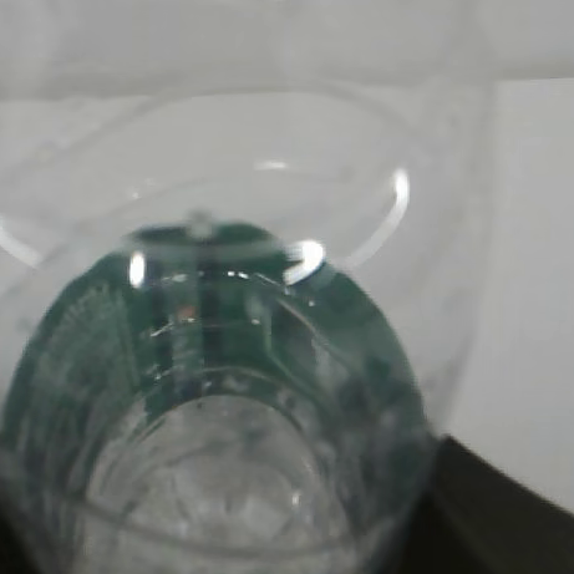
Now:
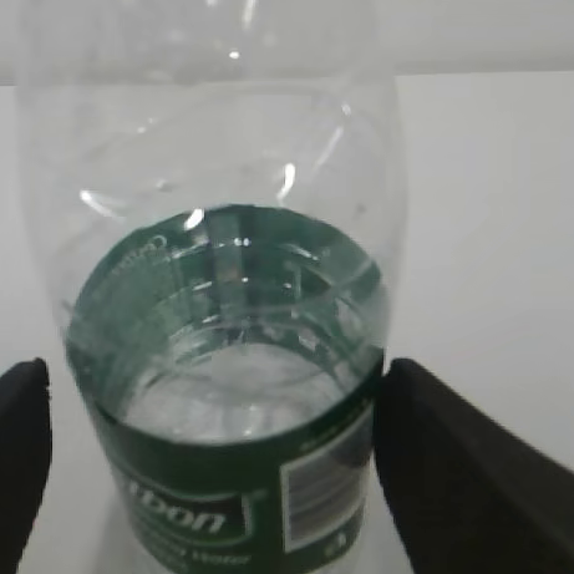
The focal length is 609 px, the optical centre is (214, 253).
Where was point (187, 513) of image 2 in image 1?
out of view
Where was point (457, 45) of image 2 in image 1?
[429, 53]
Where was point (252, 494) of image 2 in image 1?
moved
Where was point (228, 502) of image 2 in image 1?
moved
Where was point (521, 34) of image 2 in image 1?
[495, 40]
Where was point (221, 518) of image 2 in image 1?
out of view
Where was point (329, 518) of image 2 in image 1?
out of view
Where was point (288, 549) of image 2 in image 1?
out of view
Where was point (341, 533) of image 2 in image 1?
out of view
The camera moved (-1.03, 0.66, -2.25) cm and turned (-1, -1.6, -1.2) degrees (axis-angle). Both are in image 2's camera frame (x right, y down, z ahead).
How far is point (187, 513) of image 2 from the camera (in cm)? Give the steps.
Match in image 1: out of view, so can't triangulate
Depth by eye ~ 10.1 cm
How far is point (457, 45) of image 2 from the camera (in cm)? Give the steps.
Match in image 1: (429, 53)
Lens distortion: small
With the camera's turn undone = (429, 53) rotated by (1, 1.6, 1.2) degrees = (454, 44)
Disparity in x = 454 - 457 = -3 px, too small to triangulate
Depth by eye ~ 36.0 cm
